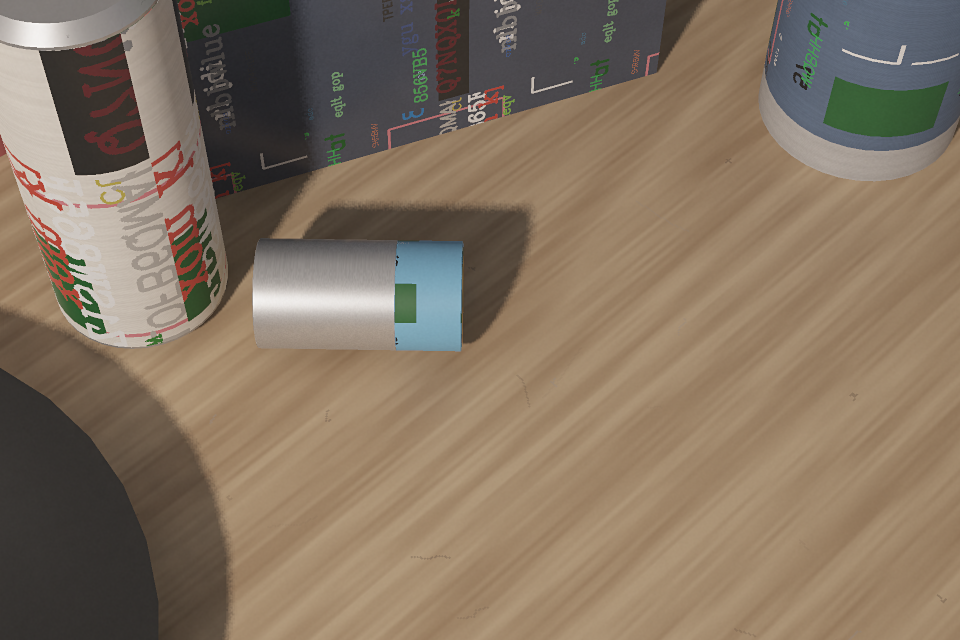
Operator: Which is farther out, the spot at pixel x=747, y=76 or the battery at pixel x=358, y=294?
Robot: the spot at pixel x=747, y=76
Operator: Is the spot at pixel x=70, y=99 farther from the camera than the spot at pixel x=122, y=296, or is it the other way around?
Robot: the spot at pixel x=122, y=296
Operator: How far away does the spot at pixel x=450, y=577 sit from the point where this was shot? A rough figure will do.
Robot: 18 in
